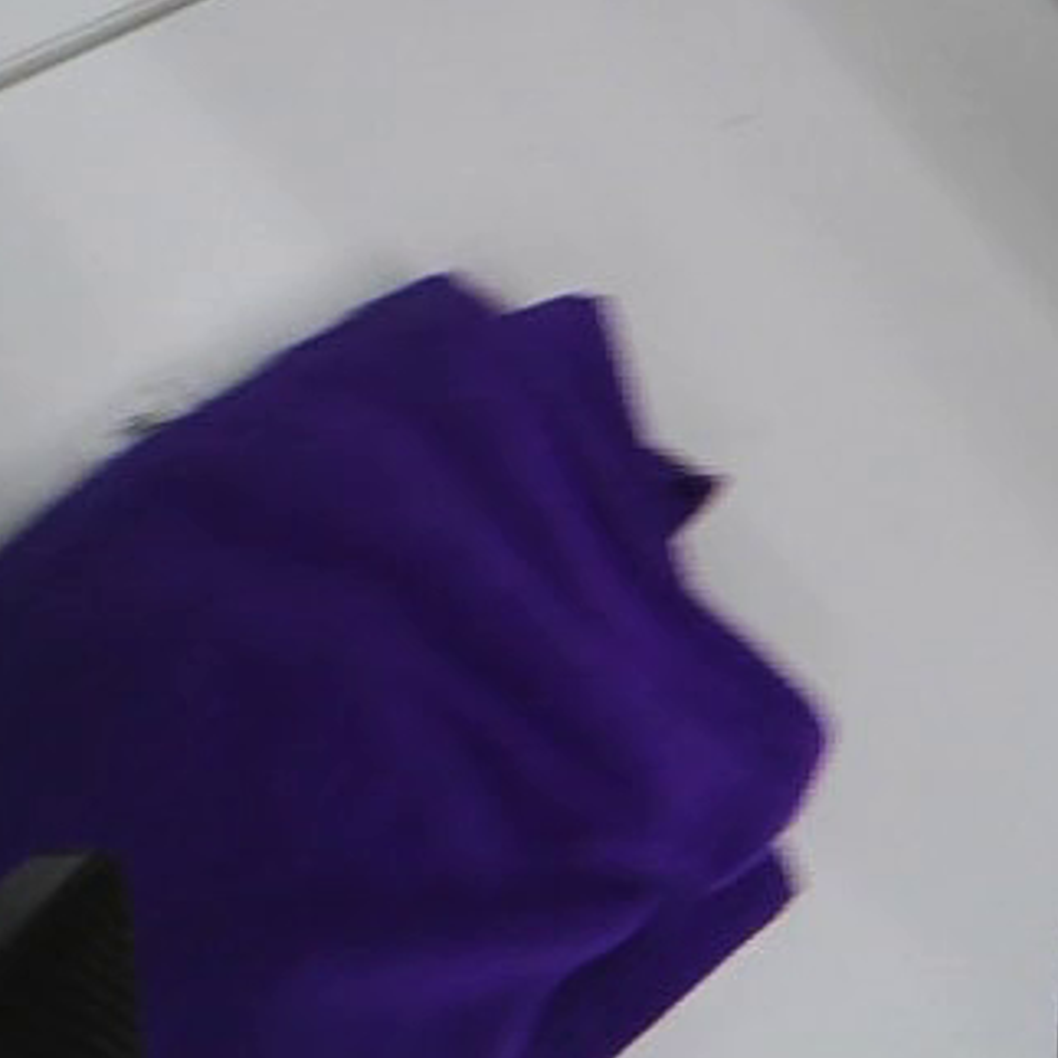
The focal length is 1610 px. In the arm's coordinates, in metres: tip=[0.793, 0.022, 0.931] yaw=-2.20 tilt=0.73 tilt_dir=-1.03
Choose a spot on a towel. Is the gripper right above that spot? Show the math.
Towel: at (316, 777)
Spot straight below the gripper: (224, 1004)
Gap right in the picture ≈ 0.011 m
Gap up in the picture ≈ 0.040 m
Picture right, in the arm's axes = (cos(yaw), sin(yaw)) = (cos(-2.20), sin(-2.20)) = (-0.589, -0.808)
Picture up, in the arm's axes = (-sin(yaw), cos(yaw)) = (0.808, -0.589)
Move = gap right × picture right + gap up × picture up = 0.011 × (-0.589, -0.808) + 0.040 × (0.808, -0.589) = (0.026, -0.032) m
Goal = tip + move = (0.793, 0.022) + (0.026, -0.032) = (0.819, -0.010) m
Distance to move = √(0.026² + (-0.032)²) = 0.041 m
Lined up (within 0.02 m)? 0.041 ≥ 0.02, so no
